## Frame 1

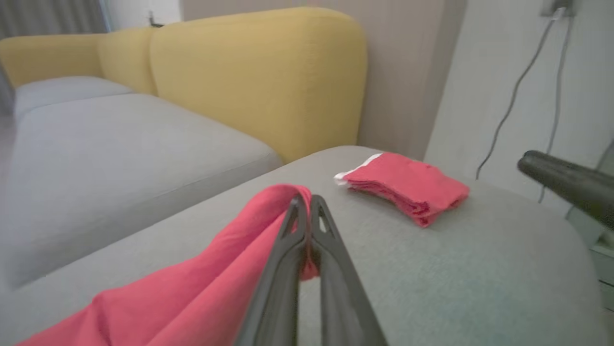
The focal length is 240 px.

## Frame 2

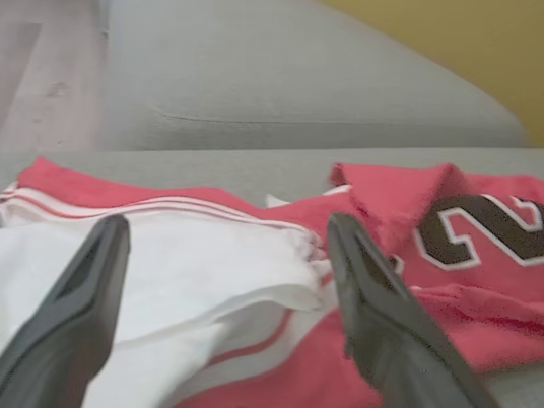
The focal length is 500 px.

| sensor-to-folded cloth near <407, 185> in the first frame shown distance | 33 cm |
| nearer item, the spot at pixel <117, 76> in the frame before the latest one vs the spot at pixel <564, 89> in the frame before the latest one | the spot at pixel <564, 89> in the frame before the latest one |
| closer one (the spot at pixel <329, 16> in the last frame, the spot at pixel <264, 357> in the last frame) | the spot at pixel <264, 357> in the last frame |
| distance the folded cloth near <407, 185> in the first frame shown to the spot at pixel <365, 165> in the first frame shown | 9 cm |
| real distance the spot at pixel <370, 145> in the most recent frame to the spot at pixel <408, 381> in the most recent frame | 57 cm |
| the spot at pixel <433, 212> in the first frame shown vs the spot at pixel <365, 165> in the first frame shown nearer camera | the spot at pixel <433, 212> in the first frame shown |
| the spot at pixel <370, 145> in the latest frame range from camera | 63 cm |
